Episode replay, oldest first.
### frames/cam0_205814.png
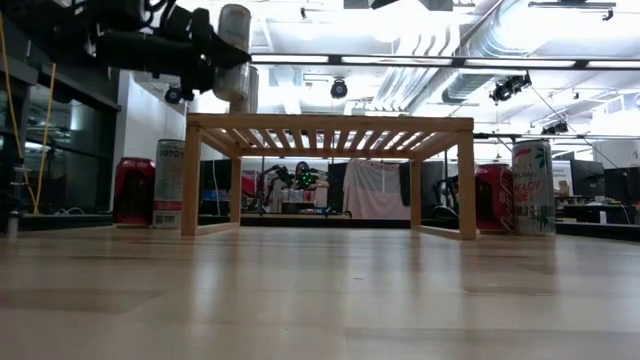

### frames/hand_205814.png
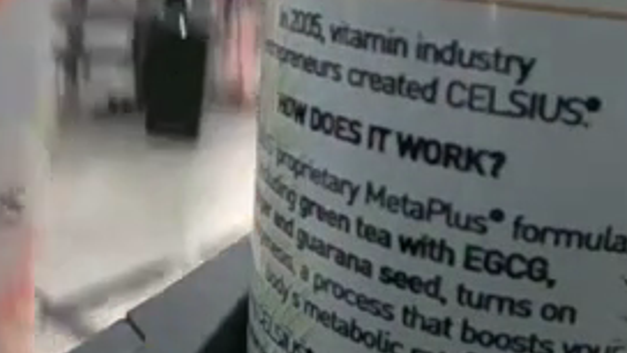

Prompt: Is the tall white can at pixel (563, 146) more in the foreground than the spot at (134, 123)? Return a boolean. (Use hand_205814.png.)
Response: true

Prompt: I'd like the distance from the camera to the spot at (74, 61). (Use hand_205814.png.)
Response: approx. 3.83 m

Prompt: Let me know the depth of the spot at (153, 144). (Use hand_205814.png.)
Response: approx. 3.55 m

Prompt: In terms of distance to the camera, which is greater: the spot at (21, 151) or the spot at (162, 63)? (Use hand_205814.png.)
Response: the spot at (162, 63)

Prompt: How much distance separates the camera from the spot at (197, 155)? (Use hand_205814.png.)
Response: approx. 3.48 m

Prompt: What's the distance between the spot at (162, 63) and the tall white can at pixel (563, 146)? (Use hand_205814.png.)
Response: approx. 3.55 m

